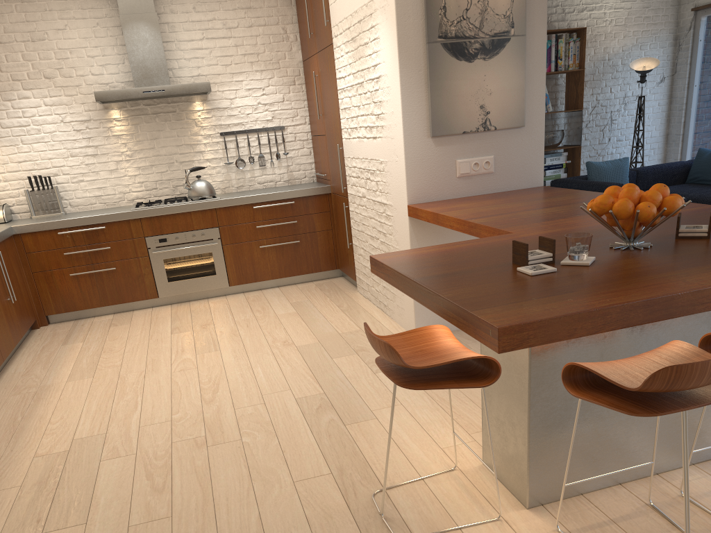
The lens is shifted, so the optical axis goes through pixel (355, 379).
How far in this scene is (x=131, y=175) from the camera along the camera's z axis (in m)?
5.89

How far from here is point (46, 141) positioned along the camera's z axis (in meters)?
5.60

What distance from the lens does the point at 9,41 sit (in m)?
5.27

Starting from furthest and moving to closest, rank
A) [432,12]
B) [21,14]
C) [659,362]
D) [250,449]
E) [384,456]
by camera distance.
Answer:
[21,14] > [432,12] > [250,449] > [384,456] > [659,362]

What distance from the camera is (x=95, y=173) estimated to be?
5.80m

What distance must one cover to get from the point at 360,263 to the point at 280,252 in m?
1.00

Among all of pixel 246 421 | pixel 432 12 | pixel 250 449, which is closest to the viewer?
pixel 250 449

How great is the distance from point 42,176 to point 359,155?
123 inches

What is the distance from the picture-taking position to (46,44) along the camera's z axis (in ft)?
17.5

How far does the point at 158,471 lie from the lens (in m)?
2.90

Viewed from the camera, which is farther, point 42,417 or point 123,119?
point 123,119

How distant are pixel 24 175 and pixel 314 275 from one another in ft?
9.33

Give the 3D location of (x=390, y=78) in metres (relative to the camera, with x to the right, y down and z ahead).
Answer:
(0.22, -1.88, 3.79)

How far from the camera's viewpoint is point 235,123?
5986mm

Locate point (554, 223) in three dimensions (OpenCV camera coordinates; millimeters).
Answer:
(932, -732, 2836)

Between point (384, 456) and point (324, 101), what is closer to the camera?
point (384, 456)

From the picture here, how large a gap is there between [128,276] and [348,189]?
7.23 feet

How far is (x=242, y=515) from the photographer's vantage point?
98.3 inches

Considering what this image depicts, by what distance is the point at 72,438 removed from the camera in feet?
10.9

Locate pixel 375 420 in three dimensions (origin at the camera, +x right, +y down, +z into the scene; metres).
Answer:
(0.11, 0.22, 3.16)

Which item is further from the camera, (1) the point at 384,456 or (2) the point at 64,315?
(2) the point at 64,315

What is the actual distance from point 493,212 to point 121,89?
3.71 m

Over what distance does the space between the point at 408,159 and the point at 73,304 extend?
3.50 m
